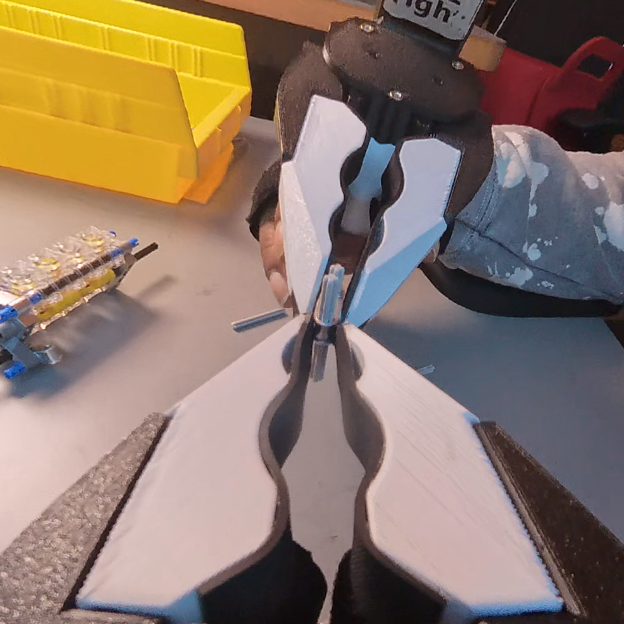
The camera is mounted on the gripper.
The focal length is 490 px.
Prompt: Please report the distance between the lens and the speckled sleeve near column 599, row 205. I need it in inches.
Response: 14.2in.

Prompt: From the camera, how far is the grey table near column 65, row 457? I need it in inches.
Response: 8.3in.

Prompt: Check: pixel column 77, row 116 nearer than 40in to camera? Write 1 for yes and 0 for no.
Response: 1

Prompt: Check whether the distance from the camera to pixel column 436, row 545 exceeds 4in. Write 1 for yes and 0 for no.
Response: 0

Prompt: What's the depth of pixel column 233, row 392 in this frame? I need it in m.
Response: 0.103m.

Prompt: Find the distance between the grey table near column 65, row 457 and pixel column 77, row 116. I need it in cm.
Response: 27.6cm.

